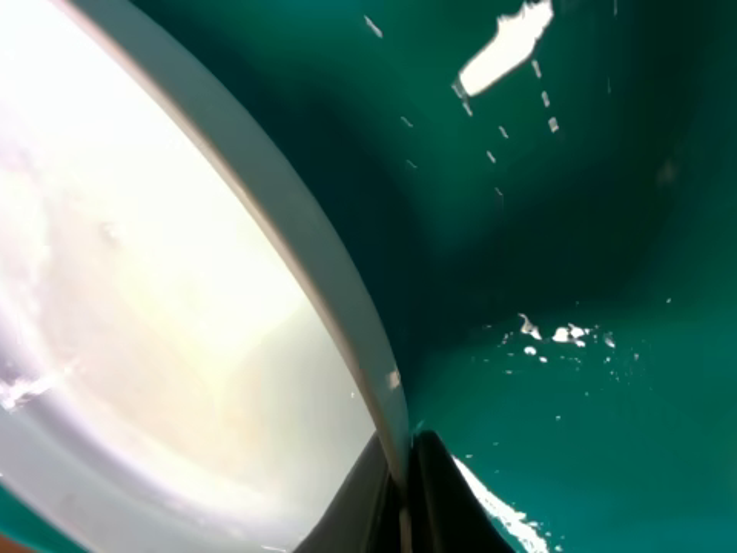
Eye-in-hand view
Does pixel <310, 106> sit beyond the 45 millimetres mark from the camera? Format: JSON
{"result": true}
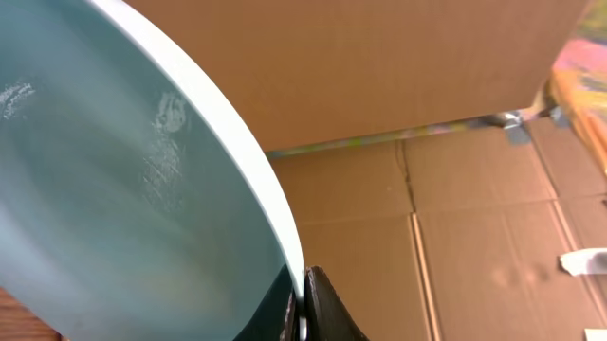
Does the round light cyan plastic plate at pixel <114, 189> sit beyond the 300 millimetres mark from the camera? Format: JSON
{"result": false}
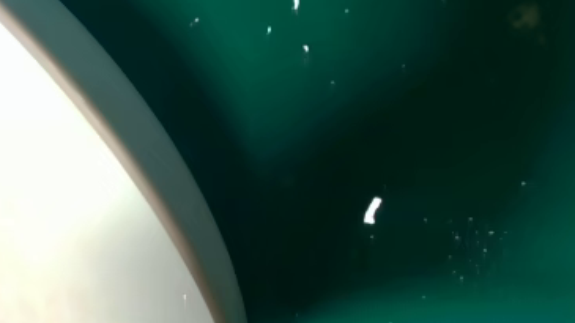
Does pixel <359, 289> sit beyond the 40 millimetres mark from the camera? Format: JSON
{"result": true}
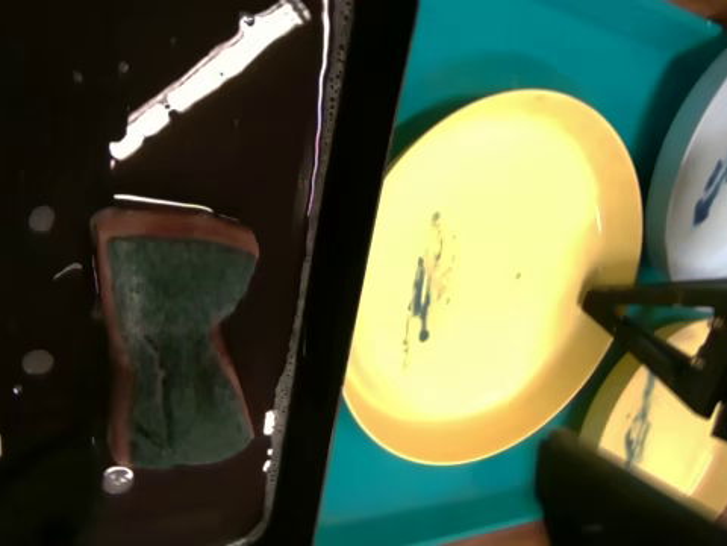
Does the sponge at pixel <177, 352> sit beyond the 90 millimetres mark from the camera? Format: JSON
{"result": true}
